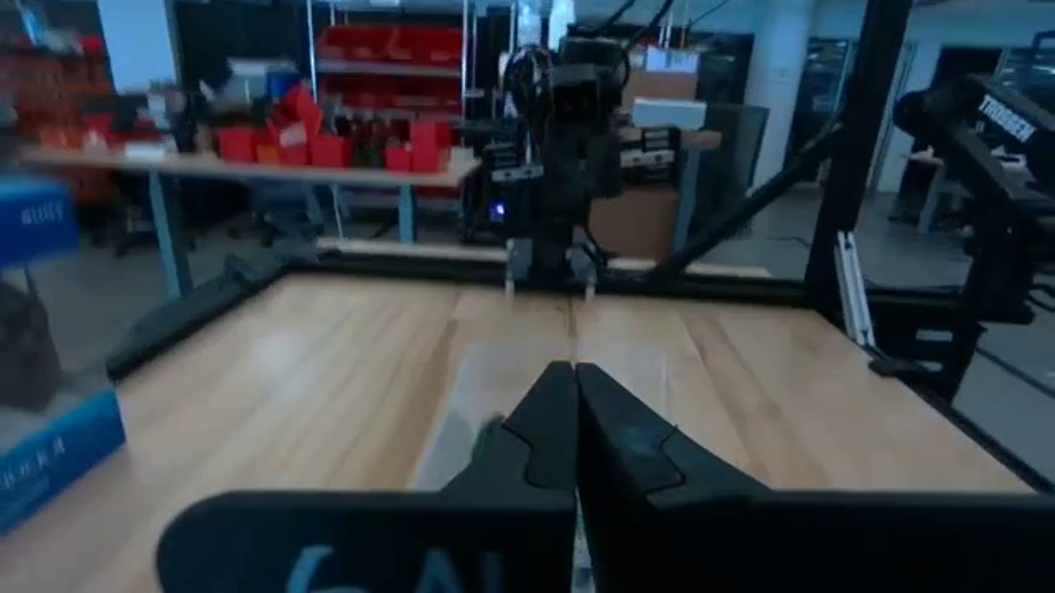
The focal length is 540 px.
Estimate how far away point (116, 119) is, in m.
2.343
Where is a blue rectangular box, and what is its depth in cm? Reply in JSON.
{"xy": [63, 450], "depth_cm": 31.8}
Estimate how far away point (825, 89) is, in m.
4.609
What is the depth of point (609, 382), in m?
0.094
